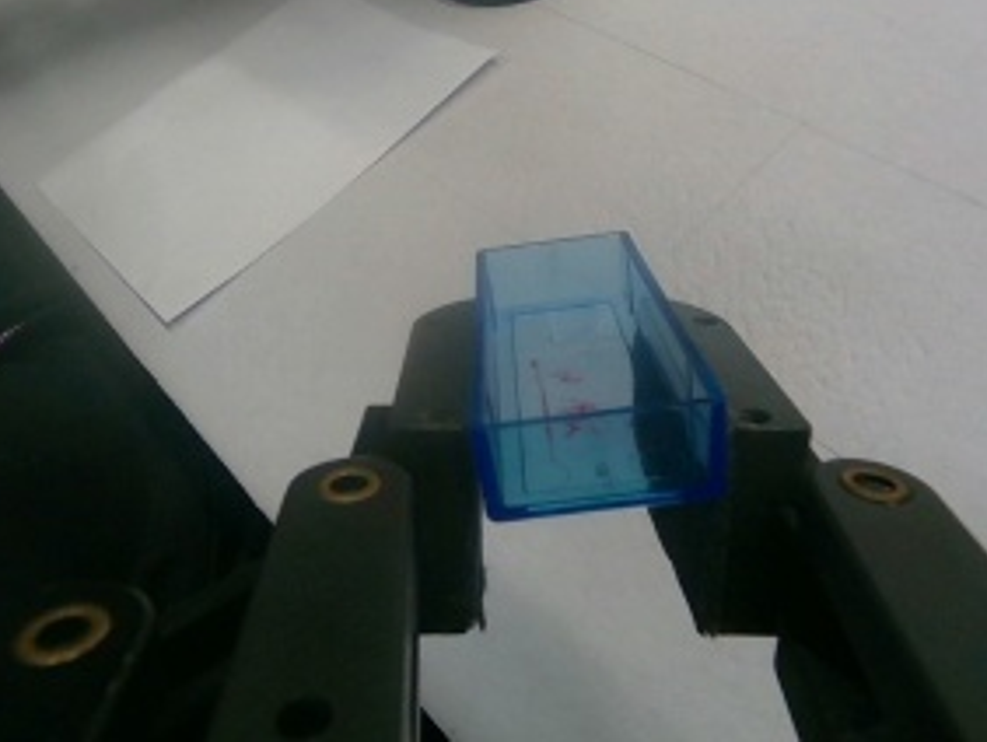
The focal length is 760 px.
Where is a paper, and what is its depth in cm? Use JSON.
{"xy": [201, 180], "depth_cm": 27.6}
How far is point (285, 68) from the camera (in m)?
0.30
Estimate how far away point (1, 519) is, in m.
0.21
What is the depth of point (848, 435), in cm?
18.5
